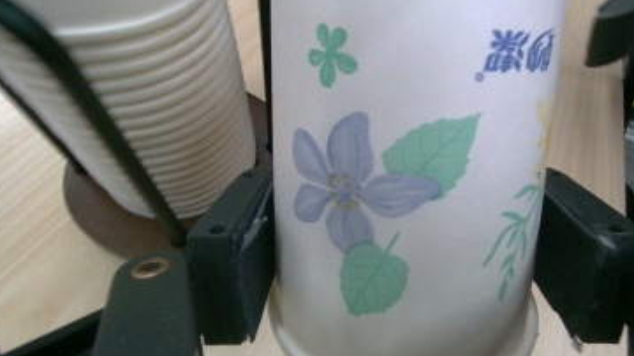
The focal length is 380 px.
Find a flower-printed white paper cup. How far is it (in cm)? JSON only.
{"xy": [411, 171], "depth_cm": 5.4}
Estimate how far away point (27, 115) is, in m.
0.151
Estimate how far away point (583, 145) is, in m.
0.259
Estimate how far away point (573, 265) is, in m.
0.065
